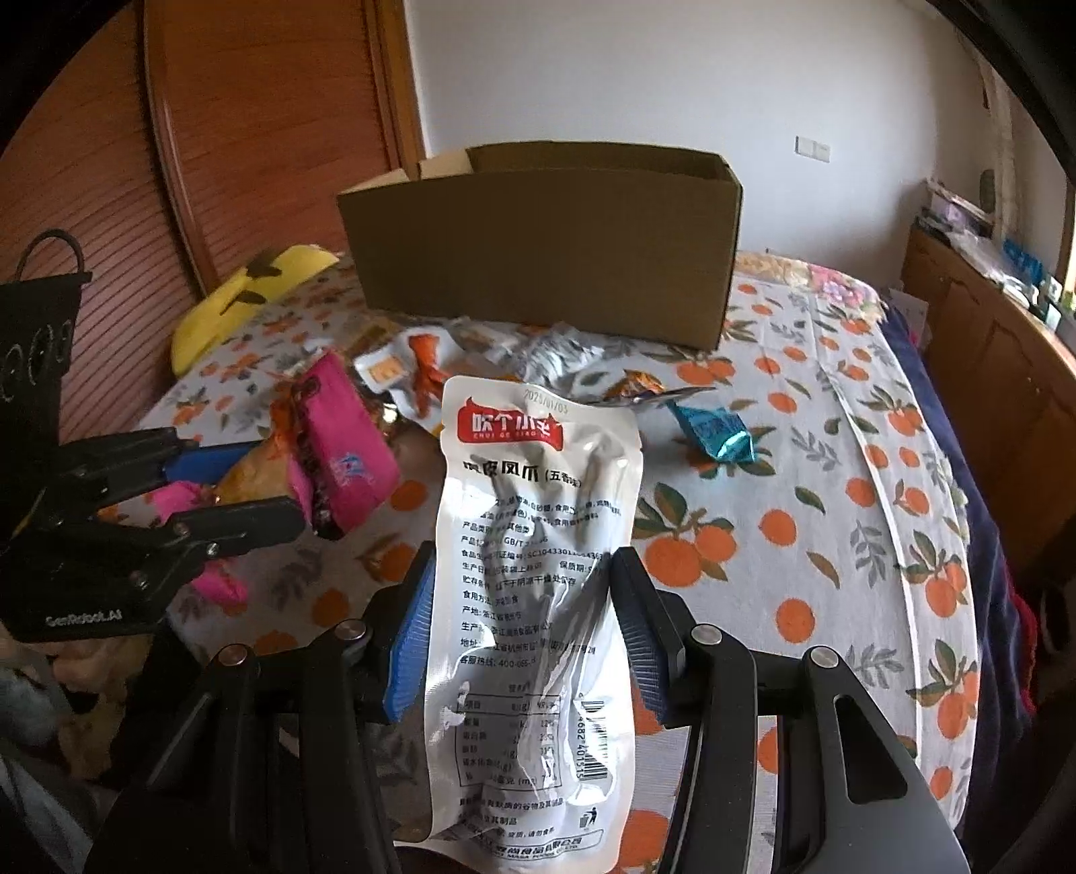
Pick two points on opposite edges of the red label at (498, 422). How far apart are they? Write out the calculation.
Real size ≈ 3.5 cm
Opposite edges: (457, 419), (562, 428)
Apparent size = √((562 - 457)² + (428 - 419)²) = 105 px
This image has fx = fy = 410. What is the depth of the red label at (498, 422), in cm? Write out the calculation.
Depth = focal length · real size / apparent size = 410 · 3.5 / 105 = 13.7 cm
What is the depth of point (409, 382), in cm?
24.3
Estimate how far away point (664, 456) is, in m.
0.21
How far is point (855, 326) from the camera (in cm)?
29.3
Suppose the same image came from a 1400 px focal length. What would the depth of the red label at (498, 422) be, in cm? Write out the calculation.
Depth = focal length · real size / apparent size = 1400 · 3.5 / 105 = 46.7 cm
